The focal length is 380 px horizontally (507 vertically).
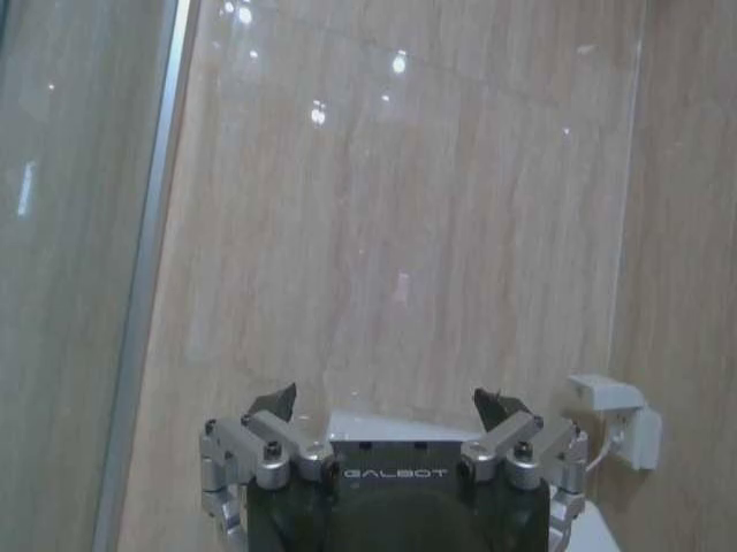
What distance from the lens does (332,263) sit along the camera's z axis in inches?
28.48

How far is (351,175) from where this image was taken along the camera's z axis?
742 millimetres

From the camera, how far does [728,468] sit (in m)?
0.61

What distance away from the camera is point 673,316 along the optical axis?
74.6 centimetres

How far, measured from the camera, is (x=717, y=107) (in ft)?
2.36

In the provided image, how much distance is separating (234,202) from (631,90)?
0.92m

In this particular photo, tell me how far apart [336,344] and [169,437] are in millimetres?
313

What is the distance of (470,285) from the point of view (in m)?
0.76

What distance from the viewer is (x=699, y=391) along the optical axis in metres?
0.68

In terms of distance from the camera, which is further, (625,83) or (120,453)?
(625,83)

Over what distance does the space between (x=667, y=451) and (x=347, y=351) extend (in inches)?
25.50

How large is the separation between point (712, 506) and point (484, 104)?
690 millimetres

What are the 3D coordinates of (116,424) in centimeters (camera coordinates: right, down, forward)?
(-42.3, 18.1, 62.0)

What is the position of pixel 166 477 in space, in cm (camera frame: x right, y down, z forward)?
(-34.6, 25.2, 63.0)

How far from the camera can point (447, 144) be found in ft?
2.57

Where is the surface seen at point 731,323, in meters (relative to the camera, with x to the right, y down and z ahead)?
(0.629, 0.056, 0.635)

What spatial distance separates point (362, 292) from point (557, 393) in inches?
17.06

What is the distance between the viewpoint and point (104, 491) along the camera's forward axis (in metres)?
0.61

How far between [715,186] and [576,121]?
273 millimetres
